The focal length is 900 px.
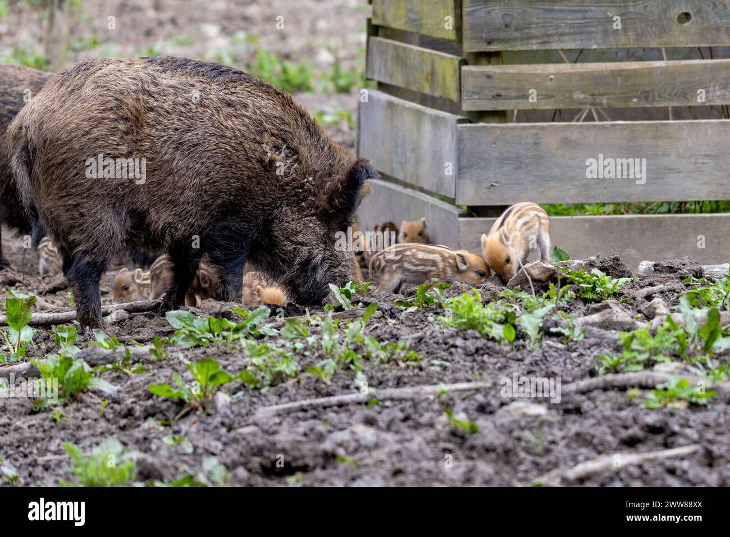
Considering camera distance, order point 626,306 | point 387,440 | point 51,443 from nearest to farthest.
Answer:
point 387,440
point 51,443
point 626,306

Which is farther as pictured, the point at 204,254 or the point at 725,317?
the point at 204,254

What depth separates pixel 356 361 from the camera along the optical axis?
374 cm

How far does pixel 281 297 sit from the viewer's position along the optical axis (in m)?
6.67

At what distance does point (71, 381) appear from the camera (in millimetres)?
3918

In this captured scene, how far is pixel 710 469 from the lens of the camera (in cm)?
281

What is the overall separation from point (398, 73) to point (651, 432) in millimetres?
5041

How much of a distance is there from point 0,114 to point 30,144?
7.33ft

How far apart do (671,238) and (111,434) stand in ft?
14.6

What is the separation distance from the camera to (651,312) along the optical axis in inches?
170

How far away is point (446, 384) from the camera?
3.51 m

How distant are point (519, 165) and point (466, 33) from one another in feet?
3.24

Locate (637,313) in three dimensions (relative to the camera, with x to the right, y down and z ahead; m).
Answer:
(1.35, 0.22, 4.44)

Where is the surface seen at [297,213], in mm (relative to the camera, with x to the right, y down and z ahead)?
(-439, -358, 5871)

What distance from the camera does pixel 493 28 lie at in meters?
6.15

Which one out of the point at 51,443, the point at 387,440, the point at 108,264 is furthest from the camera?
the point at 108,264

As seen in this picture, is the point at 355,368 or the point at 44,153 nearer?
the point at 355,368

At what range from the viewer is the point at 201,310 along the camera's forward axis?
219 inches

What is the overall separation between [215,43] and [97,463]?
40.9 feet

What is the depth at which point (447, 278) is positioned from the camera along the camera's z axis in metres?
6.02

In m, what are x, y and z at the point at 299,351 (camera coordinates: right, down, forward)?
(-0.29, 0.37, 3.98)

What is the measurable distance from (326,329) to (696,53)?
16.3ft

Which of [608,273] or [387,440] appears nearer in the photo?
[387,440]
